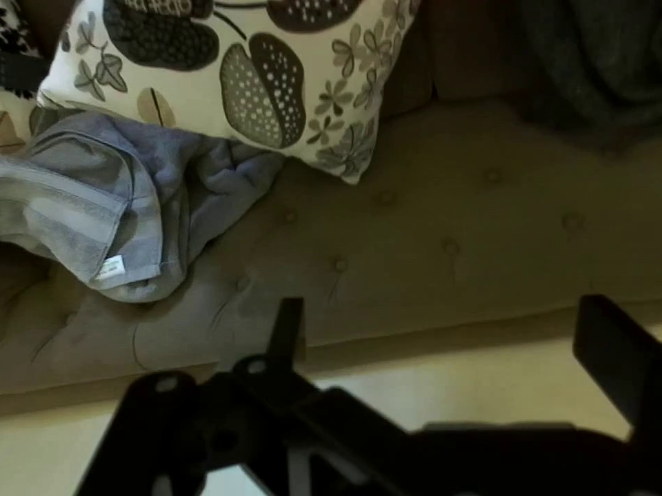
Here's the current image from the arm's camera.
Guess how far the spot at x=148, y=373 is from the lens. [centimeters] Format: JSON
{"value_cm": 81.4}
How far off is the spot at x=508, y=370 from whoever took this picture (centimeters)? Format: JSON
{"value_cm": 71.4}
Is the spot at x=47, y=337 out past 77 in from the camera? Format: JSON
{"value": false}
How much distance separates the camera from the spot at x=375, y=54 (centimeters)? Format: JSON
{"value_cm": 54.9}
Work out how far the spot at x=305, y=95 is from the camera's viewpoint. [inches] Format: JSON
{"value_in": 21.4}
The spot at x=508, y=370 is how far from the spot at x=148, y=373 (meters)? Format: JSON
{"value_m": 0.553}
